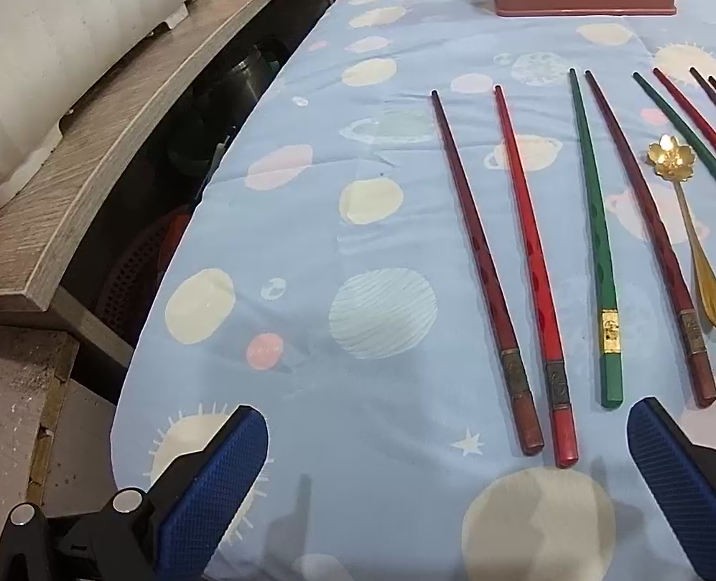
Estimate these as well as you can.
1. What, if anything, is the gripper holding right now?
The gripper is not holding anything.
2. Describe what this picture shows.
An open gripper with blue pads hovers over a light blue planet-print cloth, where red, dark red and green chopsticks are laid out beside a gold flower-ended spoon.
3. In this picture, how far from the camera is the red chopstick at (538, 275)?
Around 17.4 cm.
4. How far away does the spoon at (712, 294) sit from the point where this was shot?
13.9 cm from the camera.
5. Which one is more in the foreground, pixel (591, 346) or pixel (266, 59)?
Pixel (591, 346) is in front.
6. What depth would a depth sensor at the camera report for the table at (314, 47)?
Close to 39.7 cm.
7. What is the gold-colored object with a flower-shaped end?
It looks like a decorative spoon.
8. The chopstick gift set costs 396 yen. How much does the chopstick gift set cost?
It costs 396 yen.
